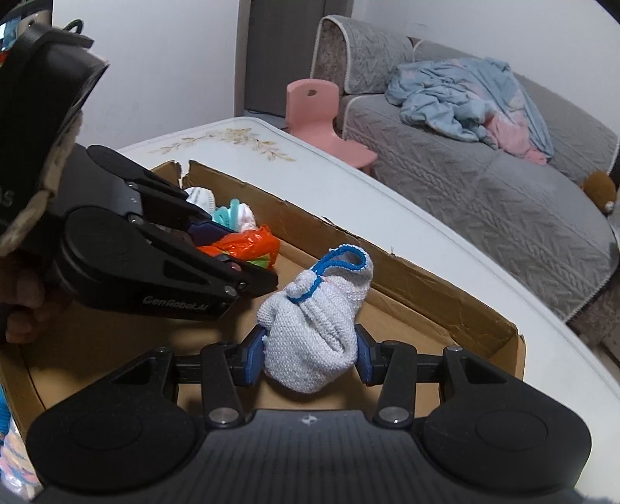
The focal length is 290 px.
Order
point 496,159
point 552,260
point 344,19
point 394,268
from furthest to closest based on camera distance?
point 344,19
point 496,159
point 552,260
point 394,268

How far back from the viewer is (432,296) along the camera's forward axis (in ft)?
0.608

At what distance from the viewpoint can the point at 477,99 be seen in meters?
0.828

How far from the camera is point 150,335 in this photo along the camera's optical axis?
0.173 meters

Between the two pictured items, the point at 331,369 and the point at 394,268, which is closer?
the point at 331,369

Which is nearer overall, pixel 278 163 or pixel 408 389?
pixel 408 389

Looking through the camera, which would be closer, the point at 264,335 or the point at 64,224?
the point at 64,224

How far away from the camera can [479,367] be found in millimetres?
74

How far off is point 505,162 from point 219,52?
129.5 cm

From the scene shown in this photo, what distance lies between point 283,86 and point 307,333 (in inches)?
87.51

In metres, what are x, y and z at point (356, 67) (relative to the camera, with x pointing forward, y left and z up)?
(0.982, -0.200, 0.823)

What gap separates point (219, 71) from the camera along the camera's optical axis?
3.584ft

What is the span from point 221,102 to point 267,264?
1357 millimetres

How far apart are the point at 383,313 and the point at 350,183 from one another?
19.4 centimetres

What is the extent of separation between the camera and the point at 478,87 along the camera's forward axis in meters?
0.872

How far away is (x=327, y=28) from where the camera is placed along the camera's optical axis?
0.909 m

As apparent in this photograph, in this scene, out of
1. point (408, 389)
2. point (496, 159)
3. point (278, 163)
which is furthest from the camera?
point (496, 159)

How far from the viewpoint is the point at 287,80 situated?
1.811m

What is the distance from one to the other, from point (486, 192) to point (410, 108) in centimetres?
41.1

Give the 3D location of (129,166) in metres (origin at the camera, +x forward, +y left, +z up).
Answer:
(0.163, 0.125, 0.068)

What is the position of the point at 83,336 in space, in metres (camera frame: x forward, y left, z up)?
(0.159, 0.167, -0.053)

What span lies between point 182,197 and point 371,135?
99.7cm

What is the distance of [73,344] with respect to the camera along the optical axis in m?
0.152
